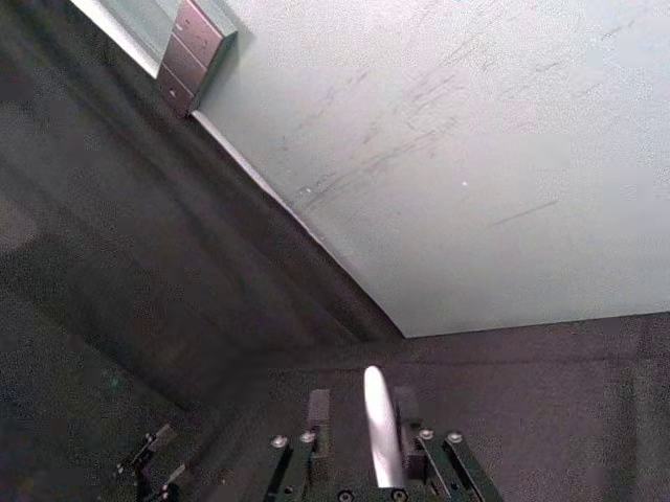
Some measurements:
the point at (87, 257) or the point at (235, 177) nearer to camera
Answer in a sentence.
Of the point at (87, 257) and the point at (235, 177), the one in front from the camera's view is the point at (87, 257).

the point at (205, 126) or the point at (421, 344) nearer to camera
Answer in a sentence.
Of the point at (205, 126) and the point at (421, 344), the one in front from the camera's view is the point at (421, 344).

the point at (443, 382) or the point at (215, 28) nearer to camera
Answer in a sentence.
Of the point at (443, 382) and the point at (215, 28), the one in front from the camera's view is the point at (443, 382).

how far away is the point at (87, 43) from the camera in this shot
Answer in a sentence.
Relative to the camera, the point at (87, 43) sits at a depth of 79 cm.

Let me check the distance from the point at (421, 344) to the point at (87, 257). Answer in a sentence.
From the point at (421, 344) to the point at (87, 257) it is 67 cm.

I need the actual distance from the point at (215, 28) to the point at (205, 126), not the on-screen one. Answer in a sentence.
From the point at (215, 28) to the point at (205, 126) it is 26 cm.

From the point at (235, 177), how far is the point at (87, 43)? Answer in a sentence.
The segment joining the point at (235, 177) and the point at (87, 43) has a length of 37 cm.

